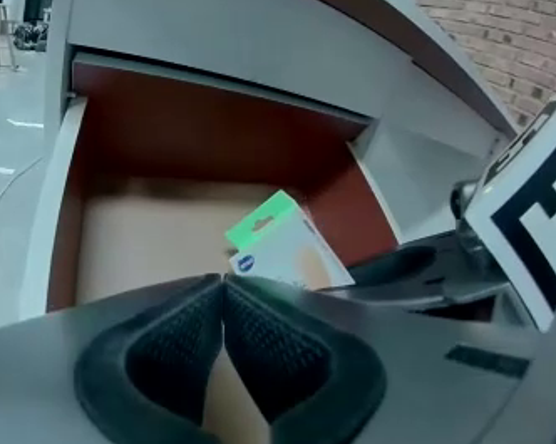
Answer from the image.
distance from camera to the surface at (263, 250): 203 mm.
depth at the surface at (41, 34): 2172 mm.
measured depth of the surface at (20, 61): 1702 mm.
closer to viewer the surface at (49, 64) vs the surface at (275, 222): The surface at (49, 64).
